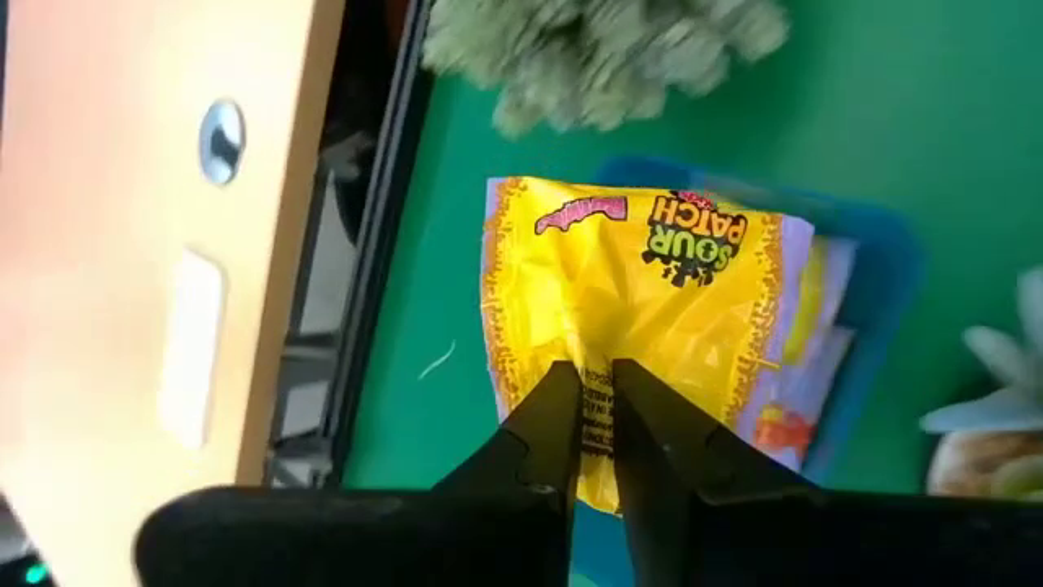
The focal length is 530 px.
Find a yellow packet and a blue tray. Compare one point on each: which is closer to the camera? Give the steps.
Yellow packet: pixel (646, 276), depth ≈ 10.6 cm
Blue tray: pixel (888, 263), depth ≈ 23.0 cm
Depths: 10.6 < 23.0
Closer: yellow packet
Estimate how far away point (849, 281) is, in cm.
23.8
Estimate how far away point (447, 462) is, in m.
0.376
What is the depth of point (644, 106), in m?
0.208
